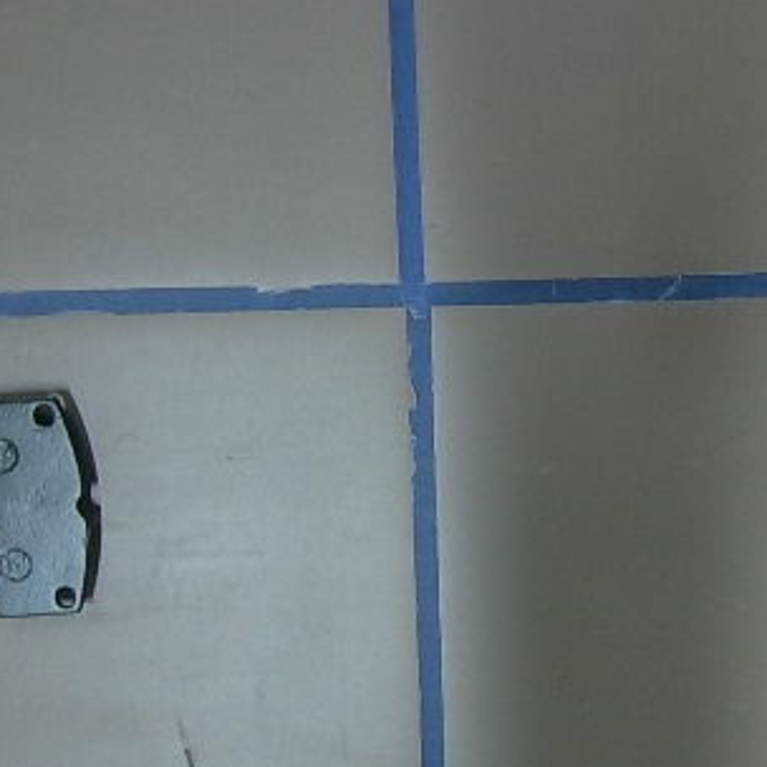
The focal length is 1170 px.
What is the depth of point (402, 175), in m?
0.466
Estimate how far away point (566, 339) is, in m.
0.478
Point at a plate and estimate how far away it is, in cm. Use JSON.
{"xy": [39, 505], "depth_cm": 46.9}
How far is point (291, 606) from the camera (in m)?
0.490
